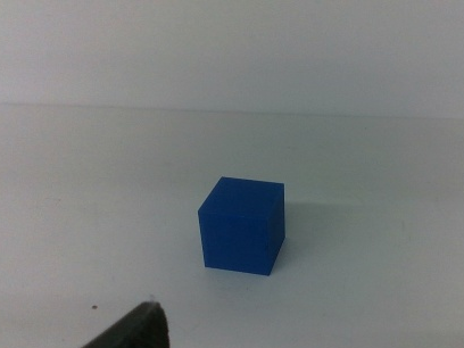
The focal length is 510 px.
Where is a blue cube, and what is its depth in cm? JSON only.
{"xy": [241, 225], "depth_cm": 35.6}
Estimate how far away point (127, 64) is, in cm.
62.9
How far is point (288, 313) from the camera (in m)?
0.36
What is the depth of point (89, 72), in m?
0.64
